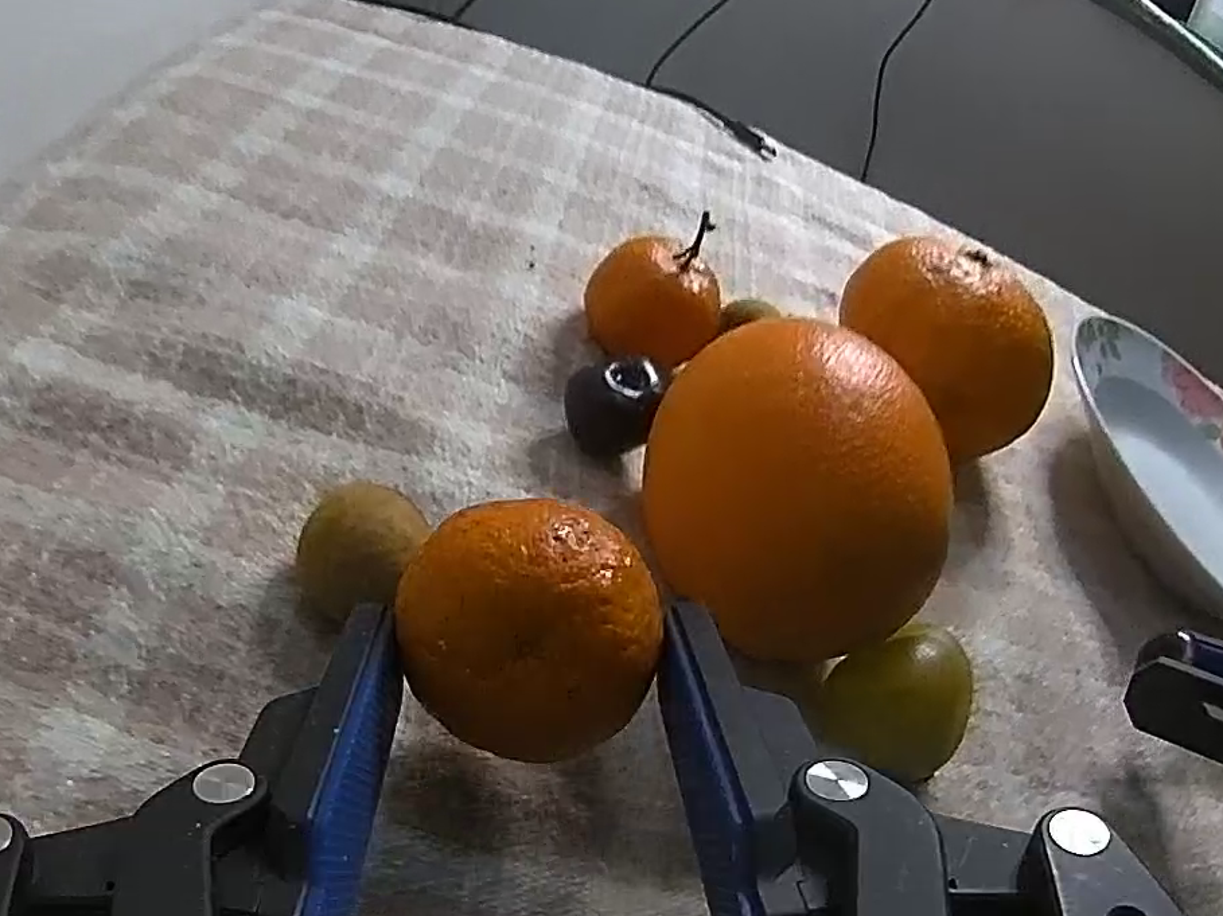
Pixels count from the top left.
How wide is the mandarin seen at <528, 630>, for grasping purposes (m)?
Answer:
Around 0.037 metres, I'd say.
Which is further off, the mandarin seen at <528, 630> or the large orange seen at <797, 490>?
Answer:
The large orange is deeper.
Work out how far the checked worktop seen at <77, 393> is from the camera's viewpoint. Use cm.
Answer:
Somewhere near 16.2 centimetres.
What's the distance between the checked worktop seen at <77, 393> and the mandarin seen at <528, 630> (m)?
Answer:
approx 0.119 metres
